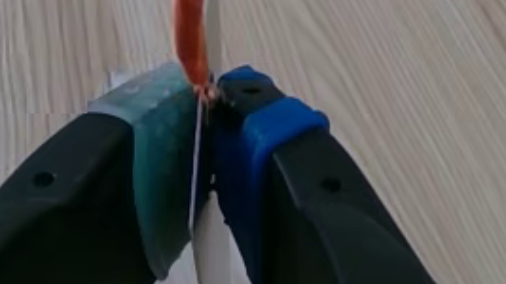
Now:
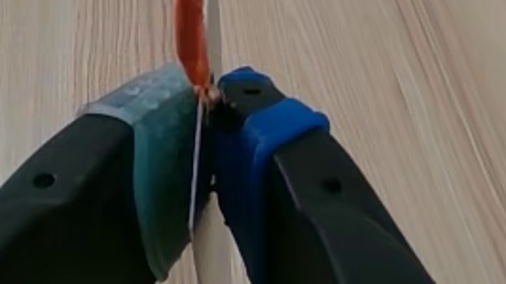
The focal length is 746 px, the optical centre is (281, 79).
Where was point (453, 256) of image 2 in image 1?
[435, 34]
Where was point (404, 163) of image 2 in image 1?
out of view
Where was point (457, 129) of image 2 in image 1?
out of view
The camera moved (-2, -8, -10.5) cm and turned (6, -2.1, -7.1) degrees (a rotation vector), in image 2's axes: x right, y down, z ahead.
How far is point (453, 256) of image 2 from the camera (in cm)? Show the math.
Match in image 1: (435, 34)
Lens distortion: small
With the camera's turn undone = (435, 34) rotated by (-6, 2.1, 7.1) degrees = (463, 133)
Shift in y = 133 - 256 = -123 px
Pixels from centre = 133 - 79 = 54 px
Depth = (focal length * move down - pixels from centre * move ahead) / shift = (746 * (-8) - 54 * (-10.5)) / (-123) = (-5968 - (-567)) / (-123) = -5401 / (-123) = 43.9 cm
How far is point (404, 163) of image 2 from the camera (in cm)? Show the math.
Match in image 1: out of view, so can't triangulate
Depth ~ 48.3 cm
